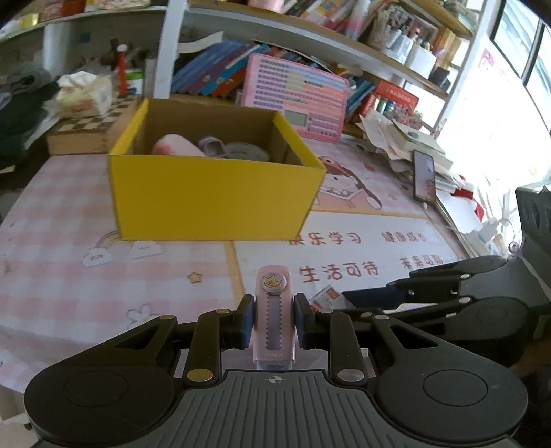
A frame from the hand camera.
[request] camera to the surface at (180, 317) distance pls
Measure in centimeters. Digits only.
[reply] 24.0
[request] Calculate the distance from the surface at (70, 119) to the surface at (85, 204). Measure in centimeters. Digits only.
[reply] 28.5
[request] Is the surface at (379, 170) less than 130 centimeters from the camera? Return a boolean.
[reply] True
